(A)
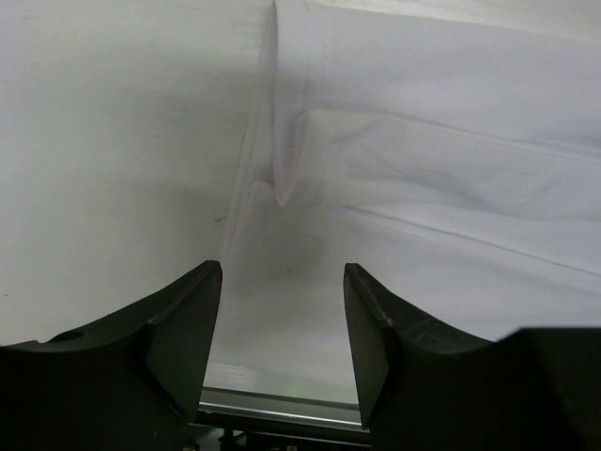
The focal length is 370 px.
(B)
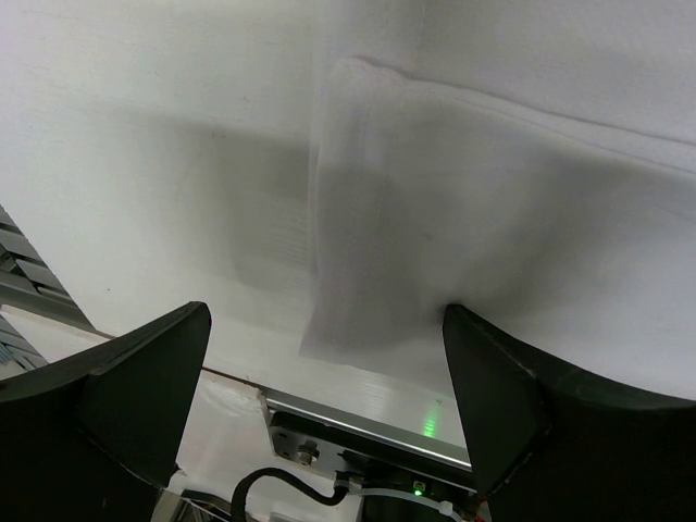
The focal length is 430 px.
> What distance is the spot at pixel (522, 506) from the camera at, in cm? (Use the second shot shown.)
8.6cm
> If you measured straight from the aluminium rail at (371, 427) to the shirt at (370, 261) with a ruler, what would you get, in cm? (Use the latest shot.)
14.3cm
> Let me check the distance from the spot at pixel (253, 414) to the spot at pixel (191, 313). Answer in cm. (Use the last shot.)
16.6cm
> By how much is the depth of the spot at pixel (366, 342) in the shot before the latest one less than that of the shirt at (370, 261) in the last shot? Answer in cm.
4.3cm
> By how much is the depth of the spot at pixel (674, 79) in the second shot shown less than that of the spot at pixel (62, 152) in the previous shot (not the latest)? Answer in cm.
8.7cm
